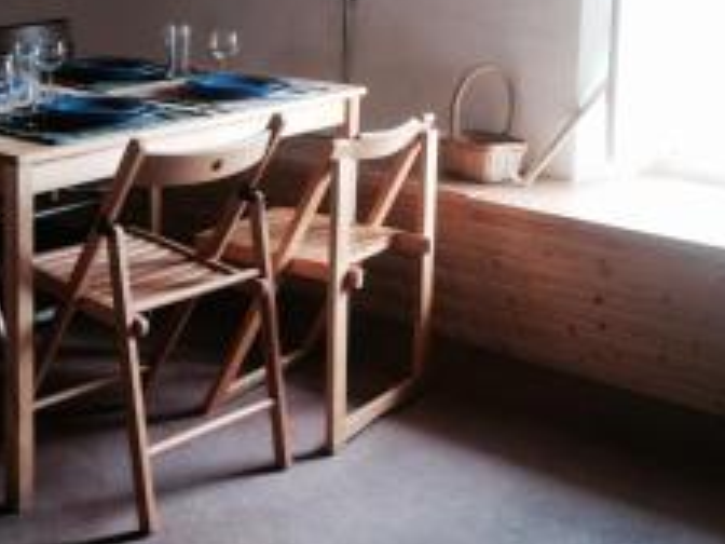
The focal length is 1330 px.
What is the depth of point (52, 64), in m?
3.78
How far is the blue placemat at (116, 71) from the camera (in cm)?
389.3
